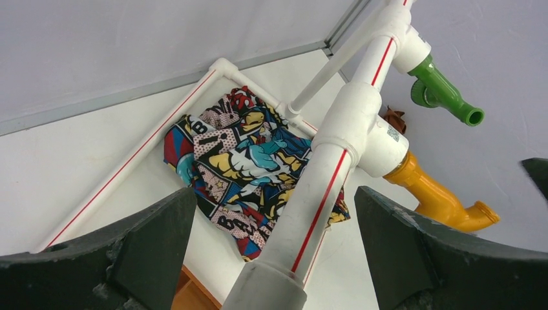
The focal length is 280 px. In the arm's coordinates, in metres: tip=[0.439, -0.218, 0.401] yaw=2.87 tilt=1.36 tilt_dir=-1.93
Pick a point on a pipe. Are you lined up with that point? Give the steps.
Pipe: pixel (316, 194)
Where the gripper would land if lowered straight down: (188, 263)
Error right in the image ~ 0.025 m
Error up in the image ~ 0.001 m
Image right, in the arm's axes = (cos(yaw), sin(yaw)) = (cos(2.87), sin(2.87)) = (-0.963, 0.268)
Image up, in the arm's axes = (-sin(yaw), cos(yaw)) = (-0.268, -0.963)
Move = error right * image right + error up * image up = 0.025 * (-0.963, 0.268) + 0.001 * (-0.268, -0.963) = (-0.024, 0.006) m
New position = tip + move = (0.439, -0.218) + (-0.024, 0.006) = (0.415, -0.212) m
Distance to move = sqrt((-0.024)**2 + 0.006**2) = 0.025 m
Lined up (within 0.02 m)? 0.025 >= 0.02, so no
